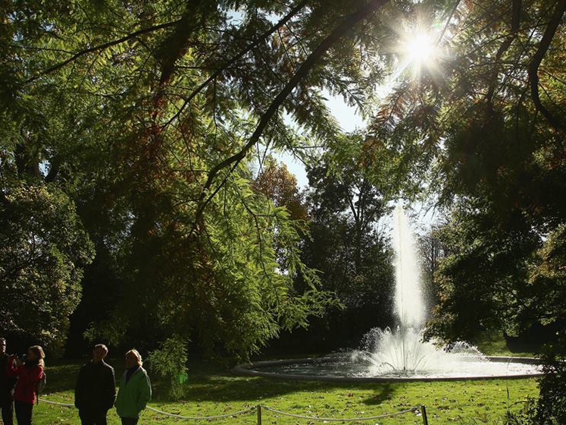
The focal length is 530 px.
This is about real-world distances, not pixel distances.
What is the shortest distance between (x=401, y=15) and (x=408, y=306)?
2431 cm

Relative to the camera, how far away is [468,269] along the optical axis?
938 centimetres

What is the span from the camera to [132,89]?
3880mm

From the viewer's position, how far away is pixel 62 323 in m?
15.5

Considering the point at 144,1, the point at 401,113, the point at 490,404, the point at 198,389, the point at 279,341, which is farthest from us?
the point at 279,341

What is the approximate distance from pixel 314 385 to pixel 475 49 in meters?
10.8

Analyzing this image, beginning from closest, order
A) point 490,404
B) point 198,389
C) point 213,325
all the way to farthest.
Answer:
point 213,325 < point 490,404 < point 198,389

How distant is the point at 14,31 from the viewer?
373 centimetres

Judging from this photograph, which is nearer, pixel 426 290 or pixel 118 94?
pixel 118 94

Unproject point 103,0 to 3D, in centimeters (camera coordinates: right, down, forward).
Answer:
(-130, -154, 388)

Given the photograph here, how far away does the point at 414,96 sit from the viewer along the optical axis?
3.95 metres

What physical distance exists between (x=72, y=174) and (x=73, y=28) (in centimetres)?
131

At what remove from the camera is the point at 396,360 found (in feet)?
58.3

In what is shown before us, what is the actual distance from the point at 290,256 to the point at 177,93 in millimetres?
1560

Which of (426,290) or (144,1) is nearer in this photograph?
(144,1)

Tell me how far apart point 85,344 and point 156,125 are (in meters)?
21.1

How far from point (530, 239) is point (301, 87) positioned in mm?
6559

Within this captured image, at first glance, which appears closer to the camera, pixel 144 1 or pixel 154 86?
pixel 154 86

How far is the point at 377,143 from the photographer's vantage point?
4159 millimetres

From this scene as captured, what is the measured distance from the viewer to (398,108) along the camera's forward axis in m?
4.03

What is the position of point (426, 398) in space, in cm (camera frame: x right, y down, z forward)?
(287, 373, 1056)

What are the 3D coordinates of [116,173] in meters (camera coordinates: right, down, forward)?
(-1.15, -0.27, 3.70)

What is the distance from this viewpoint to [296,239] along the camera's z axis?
4.17 meters
